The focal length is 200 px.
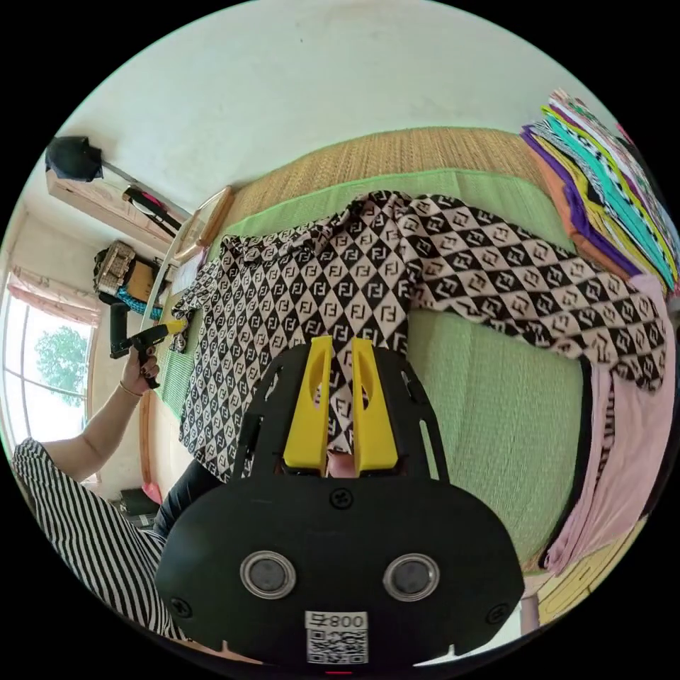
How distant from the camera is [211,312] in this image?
1.831 ft

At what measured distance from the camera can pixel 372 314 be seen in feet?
1.055

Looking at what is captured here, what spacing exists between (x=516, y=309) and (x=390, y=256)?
0.763 ft

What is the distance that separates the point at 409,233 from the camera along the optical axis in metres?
0.302

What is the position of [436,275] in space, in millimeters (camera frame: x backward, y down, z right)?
(-295, -119, 157)

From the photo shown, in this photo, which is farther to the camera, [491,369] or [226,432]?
[226,432]

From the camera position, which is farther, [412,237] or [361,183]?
[361,183]

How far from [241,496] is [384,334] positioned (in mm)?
281

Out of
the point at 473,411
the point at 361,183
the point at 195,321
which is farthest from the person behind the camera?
the point at 195,321

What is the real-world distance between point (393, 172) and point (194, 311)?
2.725 ft

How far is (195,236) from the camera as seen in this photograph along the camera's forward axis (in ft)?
2.569

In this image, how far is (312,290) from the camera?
15.60 inches

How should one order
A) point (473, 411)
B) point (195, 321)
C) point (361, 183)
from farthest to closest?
point (195, 321) > point (361, 183) > point (473, 411)

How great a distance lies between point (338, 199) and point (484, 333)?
476mm

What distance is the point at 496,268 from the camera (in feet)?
0.836

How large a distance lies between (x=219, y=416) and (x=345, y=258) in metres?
0.504

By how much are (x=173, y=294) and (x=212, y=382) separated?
764 mm

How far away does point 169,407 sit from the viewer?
634mm

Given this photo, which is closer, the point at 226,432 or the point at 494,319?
the point at 494,319

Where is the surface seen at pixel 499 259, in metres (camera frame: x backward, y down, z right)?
(-0.254, -0.148, 0.267)

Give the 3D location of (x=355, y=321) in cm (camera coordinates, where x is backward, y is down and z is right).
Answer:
(-34.1, -4.5, 2.3)

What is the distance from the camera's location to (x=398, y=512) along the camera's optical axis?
0.041 meters

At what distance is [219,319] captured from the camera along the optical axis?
0.538 metres
